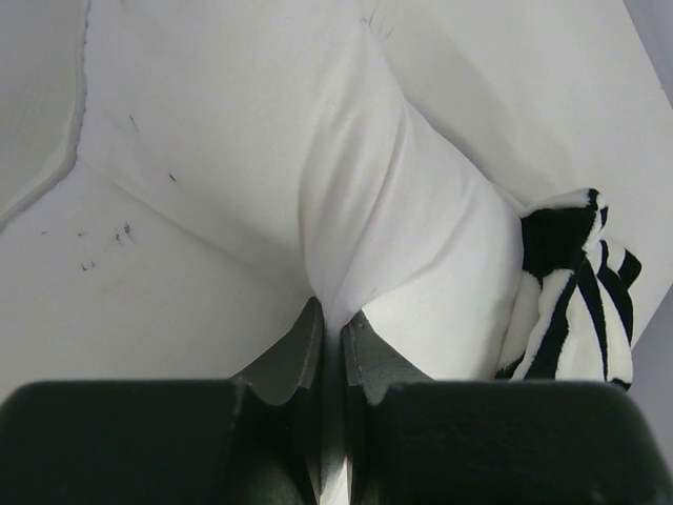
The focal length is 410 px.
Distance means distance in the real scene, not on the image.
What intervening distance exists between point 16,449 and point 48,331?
1.069ft

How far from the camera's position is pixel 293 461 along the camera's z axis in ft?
0.195

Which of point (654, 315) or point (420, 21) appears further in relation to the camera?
point (654, 315)

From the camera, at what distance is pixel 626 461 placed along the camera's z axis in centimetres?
3.0

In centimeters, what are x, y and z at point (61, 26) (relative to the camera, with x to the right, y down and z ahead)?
(-16.6, -13.9, 24.4)

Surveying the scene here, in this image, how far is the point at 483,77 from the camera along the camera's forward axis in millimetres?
411

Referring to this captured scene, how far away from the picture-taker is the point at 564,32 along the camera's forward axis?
0.447 meters

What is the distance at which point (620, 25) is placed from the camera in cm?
49.0

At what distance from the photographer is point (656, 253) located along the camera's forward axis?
0.734m

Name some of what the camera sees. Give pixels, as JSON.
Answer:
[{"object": "white pillow", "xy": [400, 210]}]

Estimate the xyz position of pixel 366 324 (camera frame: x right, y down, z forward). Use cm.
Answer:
(0.8, 1.8, 11.4)

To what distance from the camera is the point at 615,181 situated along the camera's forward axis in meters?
0.591

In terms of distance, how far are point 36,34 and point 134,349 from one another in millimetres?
221

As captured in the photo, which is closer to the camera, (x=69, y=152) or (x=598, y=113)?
(x=69, y=152)

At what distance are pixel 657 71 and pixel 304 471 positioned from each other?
2.376ft

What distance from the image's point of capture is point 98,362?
31.8 centimetres

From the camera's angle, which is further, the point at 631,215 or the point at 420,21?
the point at 631,215

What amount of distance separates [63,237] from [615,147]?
0.654 meters
